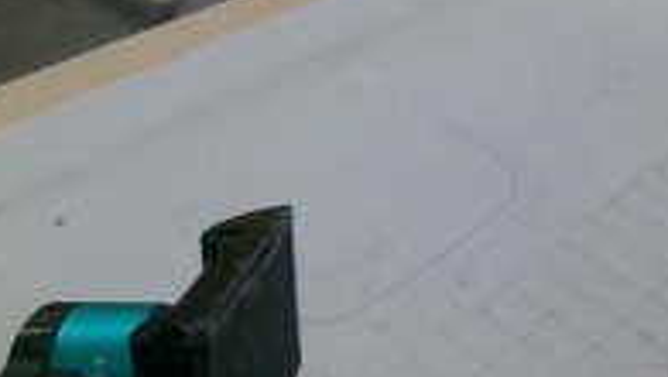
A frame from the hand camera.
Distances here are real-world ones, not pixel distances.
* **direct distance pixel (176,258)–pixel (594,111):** 24 cm.
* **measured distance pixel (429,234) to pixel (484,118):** 10 cm.
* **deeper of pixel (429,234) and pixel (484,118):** Pixel (484,118).
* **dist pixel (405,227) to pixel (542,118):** 12 cm.
